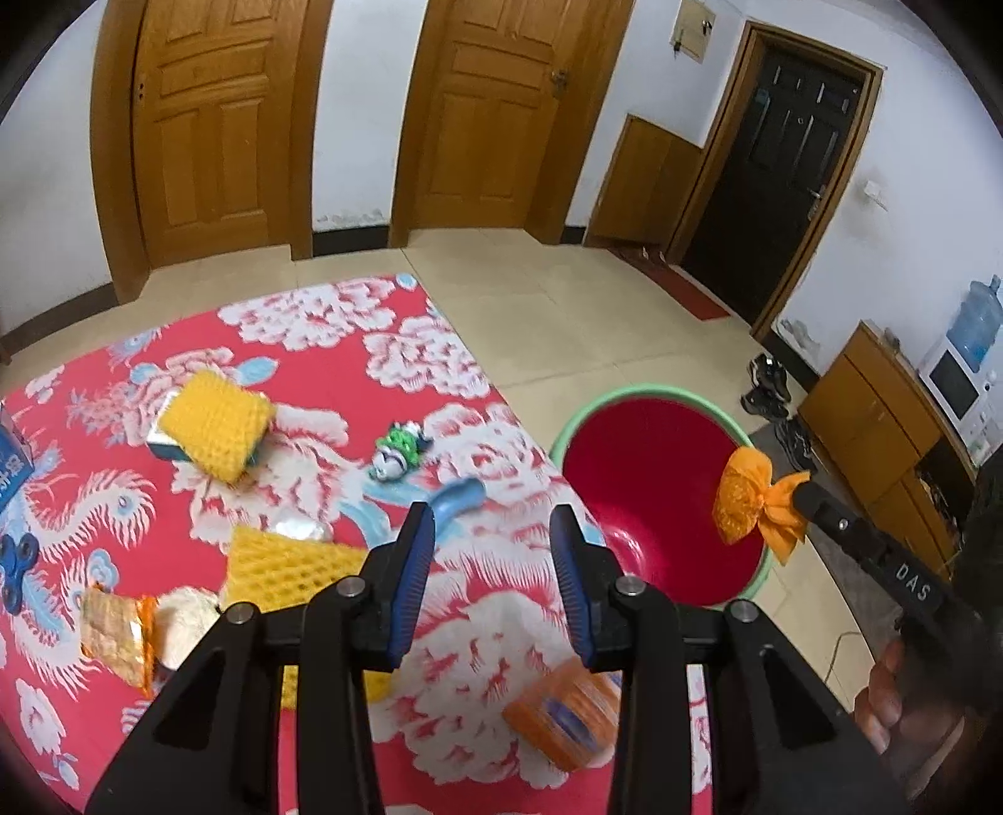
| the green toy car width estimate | 2.8 centimeters |
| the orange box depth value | 13.0 centimeters |
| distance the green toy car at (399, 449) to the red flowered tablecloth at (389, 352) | 11.9 centimeters |
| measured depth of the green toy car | 22.9 centimeters |
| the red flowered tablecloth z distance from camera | 31.6 centimeters |
